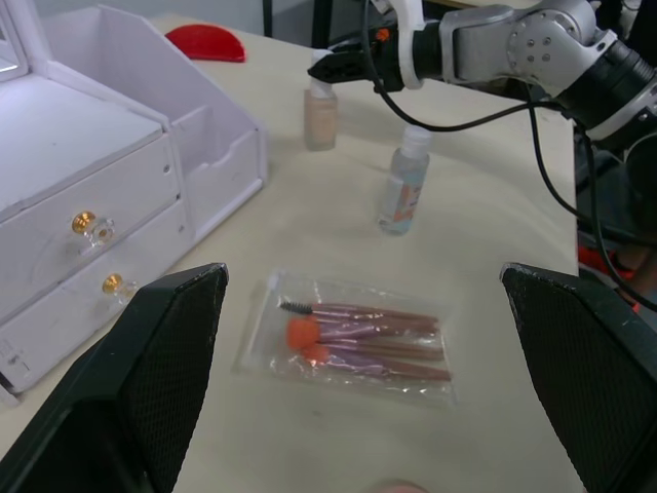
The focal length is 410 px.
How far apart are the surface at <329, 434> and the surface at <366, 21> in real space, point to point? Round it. About 34 cm, straight-line.
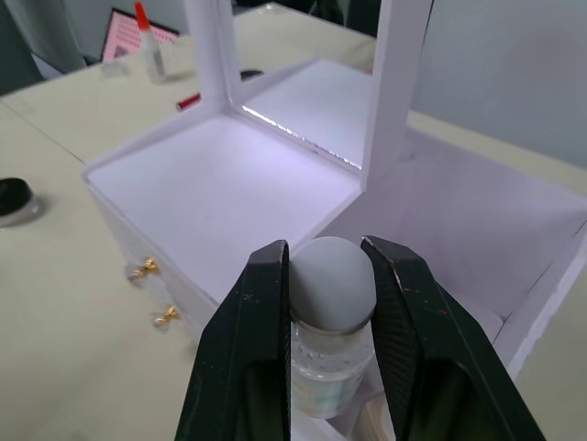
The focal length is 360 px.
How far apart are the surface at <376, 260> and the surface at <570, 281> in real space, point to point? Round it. About 15 cm, straight-line.
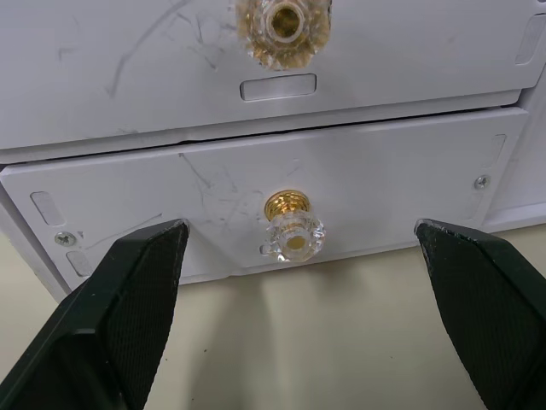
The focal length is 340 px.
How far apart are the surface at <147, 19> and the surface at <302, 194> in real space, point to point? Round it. About 6 cm, straight-line.
